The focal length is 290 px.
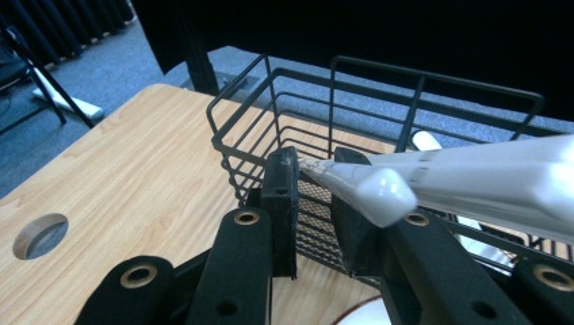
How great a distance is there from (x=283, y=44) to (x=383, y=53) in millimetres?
397

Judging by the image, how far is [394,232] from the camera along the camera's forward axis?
0.070m

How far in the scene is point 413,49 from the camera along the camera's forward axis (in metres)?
0.863

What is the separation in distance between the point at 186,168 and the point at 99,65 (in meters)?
1.833

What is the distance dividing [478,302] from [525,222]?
1.7 cm

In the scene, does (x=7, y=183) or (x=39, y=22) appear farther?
(x=39, y=22)

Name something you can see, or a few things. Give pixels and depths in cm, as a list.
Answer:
- white ceramic spoon (474, 186): 6.0 cm

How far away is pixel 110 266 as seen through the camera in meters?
0.262

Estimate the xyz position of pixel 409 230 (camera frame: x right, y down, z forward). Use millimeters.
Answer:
(29, 16, 69)

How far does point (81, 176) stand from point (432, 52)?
2.915ft

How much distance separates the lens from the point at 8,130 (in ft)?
4.563

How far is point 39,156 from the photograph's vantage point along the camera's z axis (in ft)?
4.139

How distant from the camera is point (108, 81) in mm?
1621

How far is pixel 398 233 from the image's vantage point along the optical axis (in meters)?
0.069

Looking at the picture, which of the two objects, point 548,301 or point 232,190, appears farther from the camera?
point 232,190

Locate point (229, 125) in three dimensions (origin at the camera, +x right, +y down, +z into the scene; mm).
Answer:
(-35, -23, 177)

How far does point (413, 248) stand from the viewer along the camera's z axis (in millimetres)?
63

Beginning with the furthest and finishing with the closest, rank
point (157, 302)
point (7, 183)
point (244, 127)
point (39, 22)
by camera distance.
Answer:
point (39, 22) > point (7, 183) > point (244, 127) > point (157, 302)
